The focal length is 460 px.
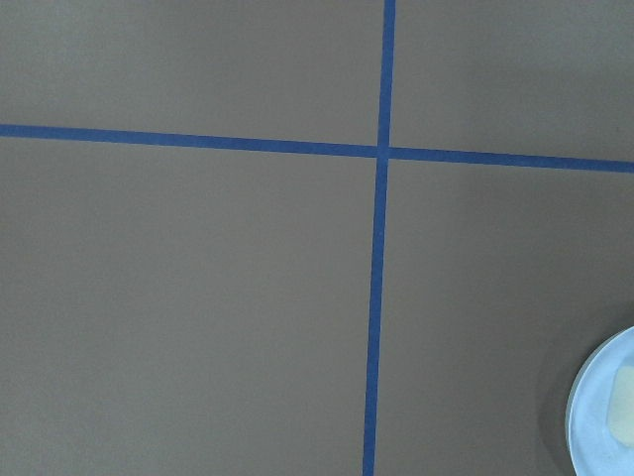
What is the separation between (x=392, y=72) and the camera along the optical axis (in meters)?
0.391

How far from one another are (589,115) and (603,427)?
0.268 meters

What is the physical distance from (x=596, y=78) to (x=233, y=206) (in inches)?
13.07

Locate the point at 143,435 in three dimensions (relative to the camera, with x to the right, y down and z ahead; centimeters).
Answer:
(-14.3, 16.1, 37.9)

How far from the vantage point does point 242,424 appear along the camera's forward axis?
1.254ft

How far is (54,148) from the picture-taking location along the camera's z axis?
37.8cm

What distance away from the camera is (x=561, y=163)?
1.300 ft

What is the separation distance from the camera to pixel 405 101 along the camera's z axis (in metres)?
0.391

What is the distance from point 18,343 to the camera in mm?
375

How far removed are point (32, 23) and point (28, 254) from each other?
0.627 ft

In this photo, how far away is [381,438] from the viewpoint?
1.271ft

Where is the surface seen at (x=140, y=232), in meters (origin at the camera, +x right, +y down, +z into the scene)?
(-0.146, -0.007, 0.381)

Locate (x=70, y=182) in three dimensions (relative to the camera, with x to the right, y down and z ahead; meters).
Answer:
(-0.203, -0.048, 0.379)

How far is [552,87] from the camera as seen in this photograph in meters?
0.396

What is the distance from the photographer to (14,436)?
37.5 cm

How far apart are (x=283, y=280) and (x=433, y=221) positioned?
136 millimetres

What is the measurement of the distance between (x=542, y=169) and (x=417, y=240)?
0.125 metres

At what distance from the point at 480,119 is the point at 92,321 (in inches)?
14.42
